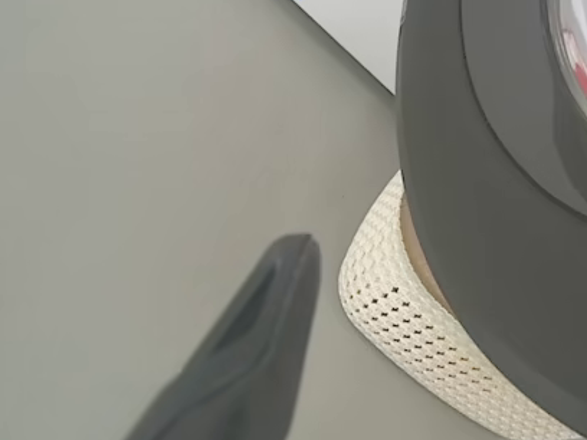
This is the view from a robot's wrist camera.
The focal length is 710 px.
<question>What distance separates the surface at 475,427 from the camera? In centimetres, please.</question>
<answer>62.7</answer>
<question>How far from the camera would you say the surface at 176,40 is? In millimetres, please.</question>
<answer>641</answer>
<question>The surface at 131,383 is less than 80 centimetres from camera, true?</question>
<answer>Yes.</answer>
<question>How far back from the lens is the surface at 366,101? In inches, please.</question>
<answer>27.8</answer>
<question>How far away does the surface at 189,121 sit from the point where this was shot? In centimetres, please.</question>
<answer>61.9</answer>
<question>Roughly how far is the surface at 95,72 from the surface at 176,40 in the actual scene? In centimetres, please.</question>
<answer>7.8</answer>
